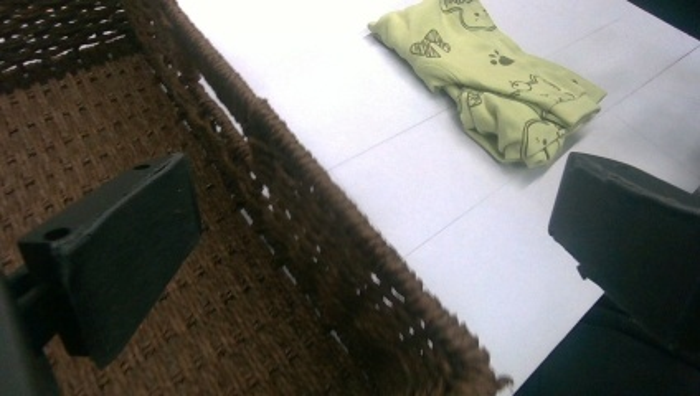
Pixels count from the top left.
Is distance camera to the spot at pixel column 309, row 368 smaller than 100 mm? Reply YES or NO.
NO

Estimate, in the real 3D scene, the distance from the spot at pixel column 476, row 324 to the spot at pixel column 479, row 334.
I'd say 6 mm.

What's farther from the viewpoint: the spot at pixel column 352, row 281 or the spot at pixel column 479, row 334?
It's the spot at pixel column 479, row 334.

